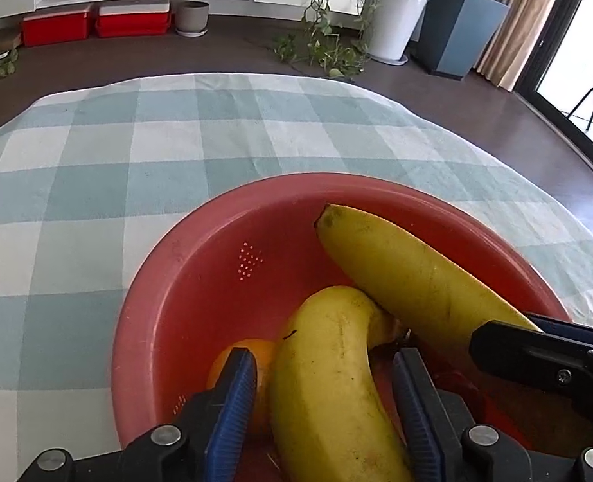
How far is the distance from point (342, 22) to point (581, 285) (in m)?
2.04

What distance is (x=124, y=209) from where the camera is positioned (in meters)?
0.23

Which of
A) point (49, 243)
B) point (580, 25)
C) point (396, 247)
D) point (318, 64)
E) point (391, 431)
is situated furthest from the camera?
point (580, 25)

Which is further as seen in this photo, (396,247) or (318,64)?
(318,64)

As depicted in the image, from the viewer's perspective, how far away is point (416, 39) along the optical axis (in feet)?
6.71

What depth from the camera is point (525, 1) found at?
1.75 metres

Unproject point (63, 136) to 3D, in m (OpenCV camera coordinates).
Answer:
(-0.183, -0.083, 0.265)

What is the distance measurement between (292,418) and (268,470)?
0.05m

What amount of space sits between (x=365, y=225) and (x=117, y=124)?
0.23 m

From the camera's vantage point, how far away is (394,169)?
31.7cm

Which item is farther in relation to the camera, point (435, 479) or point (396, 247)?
point (396, 247)

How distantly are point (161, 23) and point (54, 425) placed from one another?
1.89 meters

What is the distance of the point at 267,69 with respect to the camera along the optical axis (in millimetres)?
1525

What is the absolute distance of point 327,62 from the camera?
1616 mm

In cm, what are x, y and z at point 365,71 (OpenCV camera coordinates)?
(32.0, -81.4, 175.6)

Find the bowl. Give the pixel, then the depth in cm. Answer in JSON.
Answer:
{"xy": [156, 335], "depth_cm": 12.1}

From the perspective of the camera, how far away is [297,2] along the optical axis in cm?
155.6

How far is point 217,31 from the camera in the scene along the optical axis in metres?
1.75
